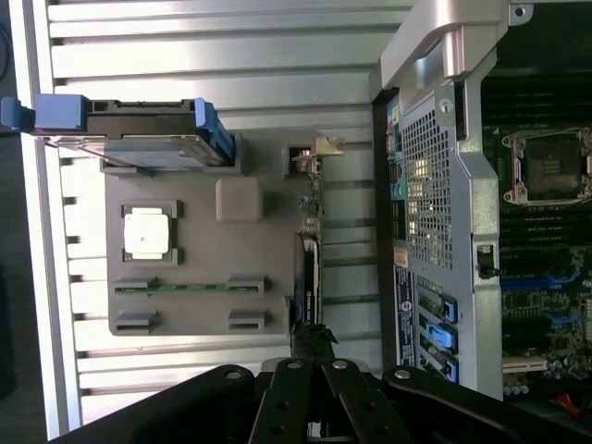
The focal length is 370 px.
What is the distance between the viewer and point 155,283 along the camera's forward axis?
0.366 meters

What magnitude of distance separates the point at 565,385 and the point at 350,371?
0.376m

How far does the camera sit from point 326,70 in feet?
1.218

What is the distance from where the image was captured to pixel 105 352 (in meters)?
0.379

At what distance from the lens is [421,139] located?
0.283 metres

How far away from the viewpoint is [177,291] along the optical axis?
0.343m

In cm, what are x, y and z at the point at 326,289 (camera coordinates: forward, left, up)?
(38.2, -3.3, -6.6)

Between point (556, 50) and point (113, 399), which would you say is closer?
point (556, 50)

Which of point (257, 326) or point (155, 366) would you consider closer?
point (257, 326)

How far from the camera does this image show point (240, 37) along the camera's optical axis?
14.48 inches

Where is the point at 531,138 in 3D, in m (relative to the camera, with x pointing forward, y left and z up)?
(0.361, -0.237, 0.088)

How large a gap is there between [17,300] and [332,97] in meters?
1.463

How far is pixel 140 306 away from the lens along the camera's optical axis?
369 millimetres

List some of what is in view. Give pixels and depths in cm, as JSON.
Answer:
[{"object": "grey holder", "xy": [199, 272], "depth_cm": 37.0}, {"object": "gpu", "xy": [310, 263], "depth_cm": 29.4}]

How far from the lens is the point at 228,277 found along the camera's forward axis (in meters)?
0.372

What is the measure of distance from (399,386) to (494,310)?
0.147 meters

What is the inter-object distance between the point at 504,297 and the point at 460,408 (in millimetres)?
333
